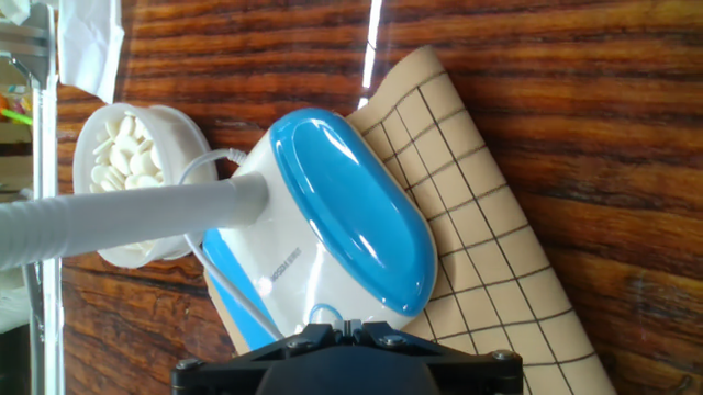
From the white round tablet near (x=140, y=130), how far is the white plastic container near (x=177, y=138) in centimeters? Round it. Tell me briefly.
approx 4 centimeters
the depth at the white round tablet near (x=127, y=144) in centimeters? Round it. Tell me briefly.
Roughly 39 centimeters from the viewpoint.
